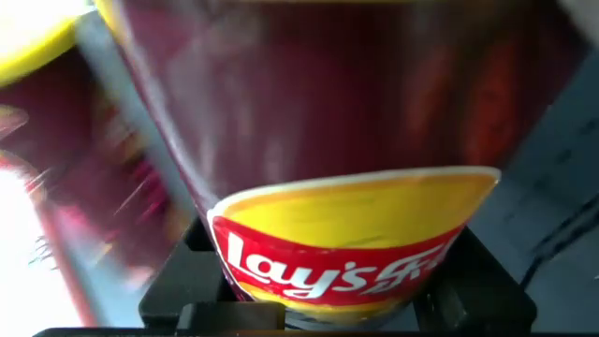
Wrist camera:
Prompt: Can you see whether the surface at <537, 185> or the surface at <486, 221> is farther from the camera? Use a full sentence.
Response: Between the surface at <537, 185> and the surface at <486, 221>, the greater distance from the camera belongs to the surface at <486, 221>.

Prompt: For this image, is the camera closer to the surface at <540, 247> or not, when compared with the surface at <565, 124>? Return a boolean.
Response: false

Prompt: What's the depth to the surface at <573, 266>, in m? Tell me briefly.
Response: The depth of the surface at <573, 266> is 0.233 m.

